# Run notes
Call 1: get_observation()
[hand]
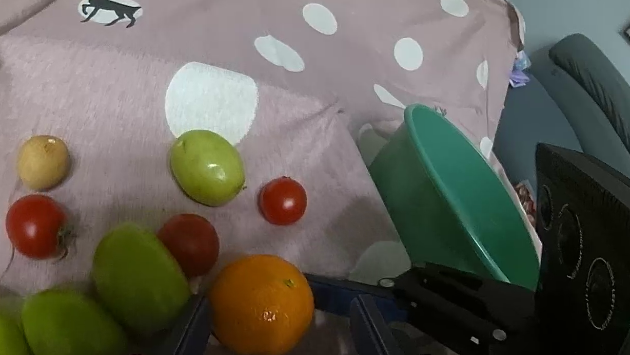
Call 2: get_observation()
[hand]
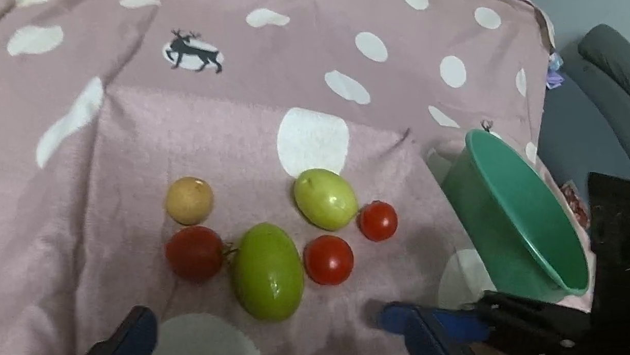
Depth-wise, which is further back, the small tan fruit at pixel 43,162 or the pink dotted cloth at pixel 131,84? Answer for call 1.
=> It's the pink dotted cloth.
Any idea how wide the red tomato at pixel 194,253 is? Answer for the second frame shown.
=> Something like 3.0 cm.
